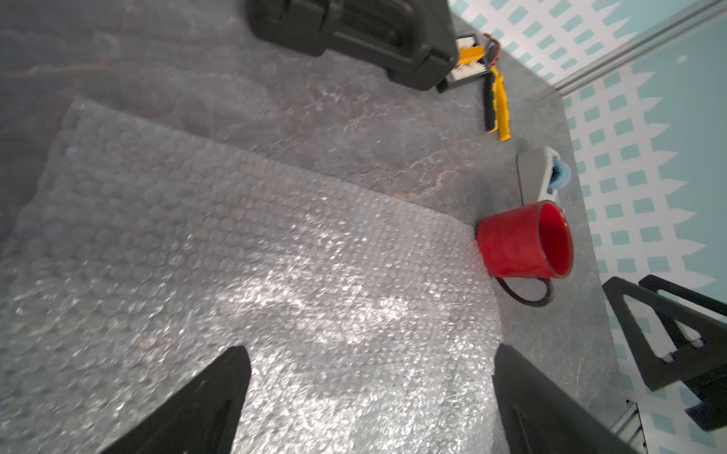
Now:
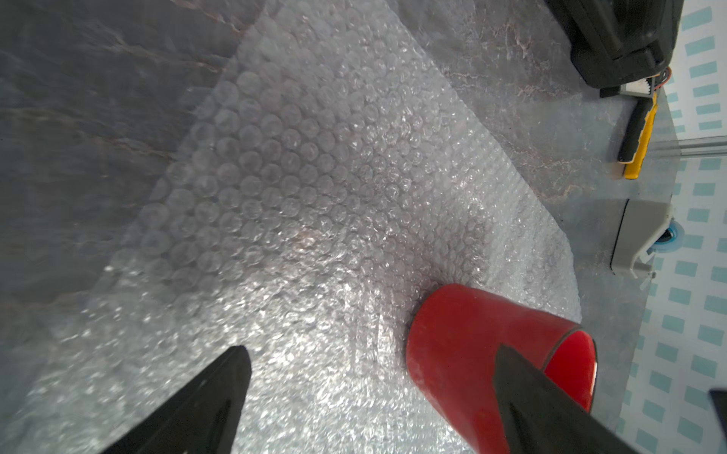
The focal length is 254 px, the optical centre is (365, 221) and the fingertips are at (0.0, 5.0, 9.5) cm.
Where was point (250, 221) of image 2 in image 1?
[77, 352]
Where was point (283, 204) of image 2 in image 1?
[109, 323]
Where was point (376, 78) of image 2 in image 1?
[175, 186]
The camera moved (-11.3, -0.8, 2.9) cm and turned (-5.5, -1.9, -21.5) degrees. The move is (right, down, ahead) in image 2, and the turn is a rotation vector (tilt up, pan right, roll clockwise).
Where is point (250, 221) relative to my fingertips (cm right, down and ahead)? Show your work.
Same point in image 1: (77, 352)
Lens distortion: small
Corrected for the turn = (77, 352) rotated by (5.5, 1.9, 21.5) degrees = (80, 215)
Parallax in x = 80 − 250 = -170 px
Pixels from centre = 80 − 365 = -285 px
Depth = (focal length × move right − pixels from centre × move ahead) ÷ parallax = (254 × (-11.3) − (-285) × 2.9) ÷ (-170) = (-2870.2 − (-826.5)) ÷ (-170) = -2043.7 ÷ (-170) = 12.0 cm
Right of the camera = (x − centre x) × depth ÷ focal length = (250 − 365) × 12.0 ÷ 254 = -5.4 cm
Down from the camera = (y − centre y) × depth ÷ focal length = (221 − 221) × 12.0 ÷ 254 = 0.0 cm
From the fingertips = (right, down, depth) − fingertips = (-5.4, 0.0, 12.0) − (0.0, 5.0, 9.5) = (-5.4, -5.0, 2.5) cm
Between the fingers? no
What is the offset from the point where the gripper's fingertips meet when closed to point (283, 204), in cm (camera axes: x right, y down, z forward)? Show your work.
Same point in image 1: (109, 323)
Lens distortion: small
Corrected for the turn = (109, 323) rotated by (5.5, 1.9, 21.5) degrees = (115, 200)
Parallax in x = 115 − 283 = -168 px
Pixels from centre = 115 − 365 = -250 px
Depth = (focal length × move right − pixels from centre × move ahead) ÷ parallax = (254 × (-11.3) − (-250) × 2.9) ÷ (-168) = (-2870.2 − (-725)) ÷ (-168) = -2145.2 ÷ (-168) = 12.8 cm
Right of the camera = (x − centre x) × depth ÷ focal length = (283 − 365) × 12.8 ÷ 254 = -4.1 cm
Down from the camera = (y − centre y) × depth ÷ focal length = (204 − 221) × 12.8 ÷ 254 = -0.9 cm
From the fingertips = (right, down, depth) − fingertips = (-4.1, -0.9, 12.8) − (0.0, 5.0, 9.5) = (-4.1, -5.9, 3.3) cm
Between the fingers? no
